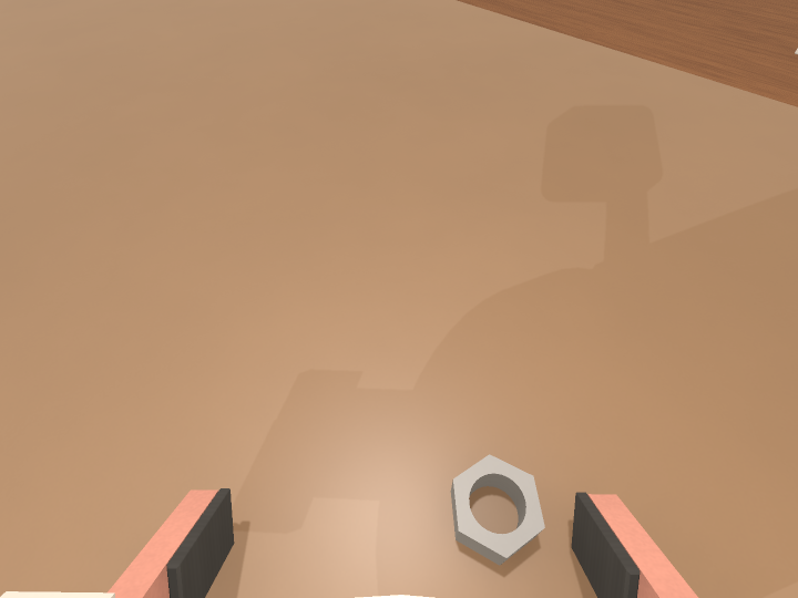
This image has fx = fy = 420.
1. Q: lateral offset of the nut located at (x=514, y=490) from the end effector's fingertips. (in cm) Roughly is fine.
Right 3 centimetres.
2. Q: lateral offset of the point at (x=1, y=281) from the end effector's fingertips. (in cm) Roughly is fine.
Left 16 centimetres.
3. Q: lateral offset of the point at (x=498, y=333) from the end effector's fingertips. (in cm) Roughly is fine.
Right 3 centimetres.
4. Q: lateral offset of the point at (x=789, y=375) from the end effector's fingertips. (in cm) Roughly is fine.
Right 12 centimetres.
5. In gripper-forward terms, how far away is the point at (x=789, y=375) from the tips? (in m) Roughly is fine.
0.03 metres.
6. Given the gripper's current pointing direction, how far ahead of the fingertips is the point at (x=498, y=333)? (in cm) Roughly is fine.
5 centimetres.
